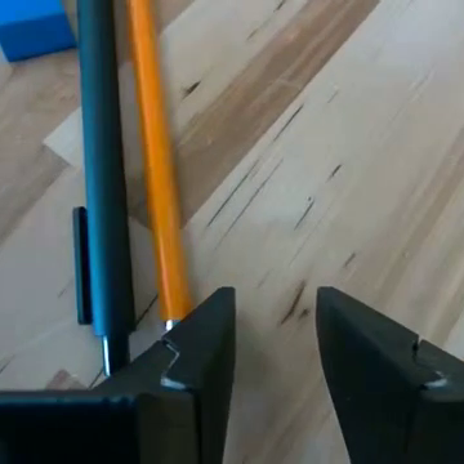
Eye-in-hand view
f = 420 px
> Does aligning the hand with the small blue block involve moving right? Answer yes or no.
No.
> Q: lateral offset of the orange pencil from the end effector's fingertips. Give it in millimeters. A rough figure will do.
32 left
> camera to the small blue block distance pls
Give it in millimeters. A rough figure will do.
111
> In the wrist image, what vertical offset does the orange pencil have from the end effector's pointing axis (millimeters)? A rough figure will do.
24 up
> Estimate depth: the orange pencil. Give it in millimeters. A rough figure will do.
113
